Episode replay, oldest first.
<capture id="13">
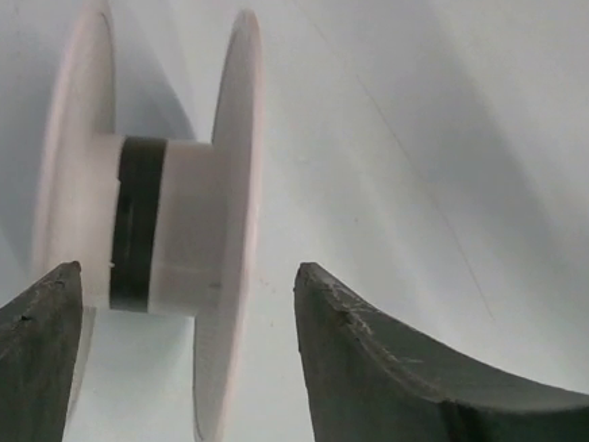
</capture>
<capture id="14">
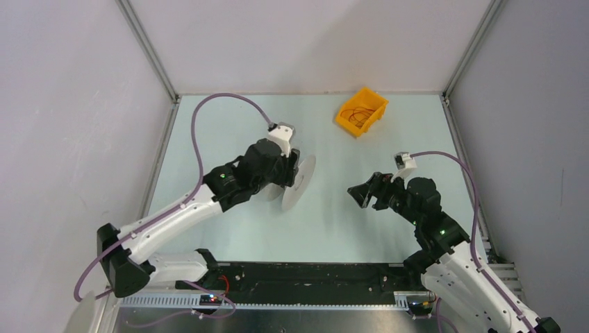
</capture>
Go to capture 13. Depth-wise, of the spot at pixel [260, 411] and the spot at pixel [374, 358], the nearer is the spot at pixel [374, 358].
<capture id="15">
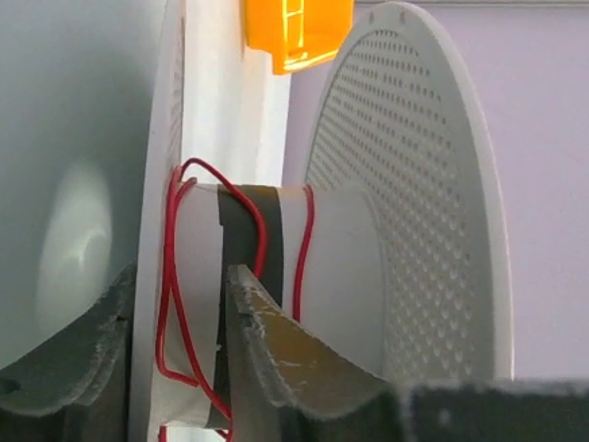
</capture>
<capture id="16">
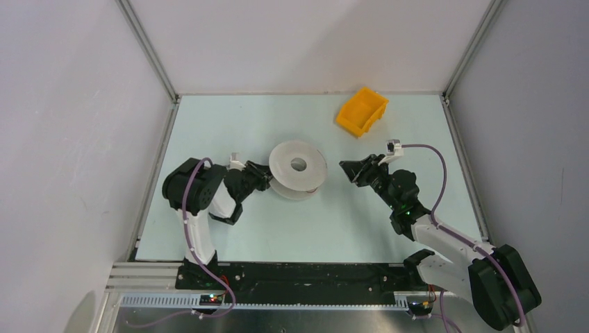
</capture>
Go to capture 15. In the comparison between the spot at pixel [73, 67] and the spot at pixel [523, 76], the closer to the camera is the spot at pixel [73, 67].
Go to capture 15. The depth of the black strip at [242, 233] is 18.5 centimeters.
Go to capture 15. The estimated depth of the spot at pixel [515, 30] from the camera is 85.5 centimeters.
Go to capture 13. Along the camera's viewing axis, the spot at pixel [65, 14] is 36.6 centimeters out.
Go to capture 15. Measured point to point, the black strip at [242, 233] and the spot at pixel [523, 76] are 76.7 centimeters apart.
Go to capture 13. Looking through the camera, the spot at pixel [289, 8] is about 40.3 centimeters away.
